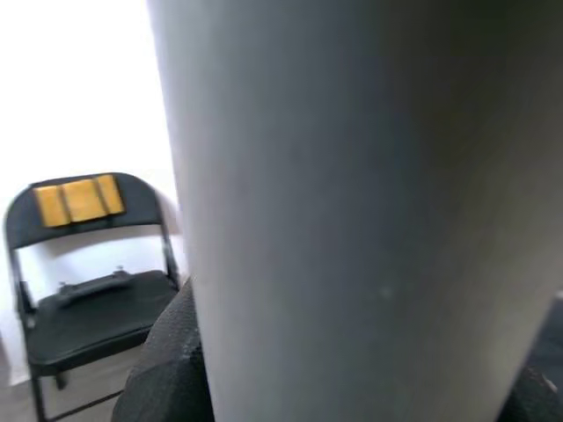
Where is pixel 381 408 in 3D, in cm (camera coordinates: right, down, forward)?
(1.6, 3.3, 5.8)

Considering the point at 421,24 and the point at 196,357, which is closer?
the point at 421,24

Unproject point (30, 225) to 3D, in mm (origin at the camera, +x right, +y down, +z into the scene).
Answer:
(-659, 47, 930)

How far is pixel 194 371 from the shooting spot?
0.060 meters

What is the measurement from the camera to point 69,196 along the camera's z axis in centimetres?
95.6

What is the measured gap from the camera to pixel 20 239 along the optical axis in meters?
0.924

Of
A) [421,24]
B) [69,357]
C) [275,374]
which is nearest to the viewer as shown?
[421,24]

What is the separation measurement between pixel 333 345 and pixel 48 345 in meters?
0.973

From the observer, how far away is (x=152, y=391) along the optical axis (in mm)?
57

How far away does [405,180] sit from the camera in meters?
0.044

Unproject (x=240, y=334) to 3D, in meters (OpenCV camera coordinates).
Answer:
(-0.007, 0.021, 0.059)

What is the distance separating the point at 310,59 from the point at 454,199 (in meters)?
0.024

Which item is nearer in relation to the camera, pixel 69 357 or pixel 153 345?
pixel 153 345

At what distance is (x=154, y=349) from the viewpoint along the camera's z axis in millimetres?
63

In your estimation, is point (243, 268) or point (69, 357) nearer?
point (243, 268)

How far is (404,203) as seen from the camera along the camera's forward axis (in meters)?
0.045

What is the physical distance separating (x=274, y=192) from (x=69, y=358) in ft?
3.038

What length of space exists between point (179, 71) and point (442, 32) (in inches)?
1.32

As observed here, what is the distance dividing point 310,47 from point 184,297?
5.4 centimetres

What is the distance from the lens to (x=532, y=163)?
4.4 centimetres

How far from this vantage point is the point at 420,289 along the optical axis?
4.9cm

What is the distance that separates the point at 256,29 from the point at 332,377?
0.051 m

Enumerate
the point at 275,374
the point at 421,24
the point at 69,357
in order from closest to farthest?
the point at 421,24 < the point at 275,374 < the point at 69,357
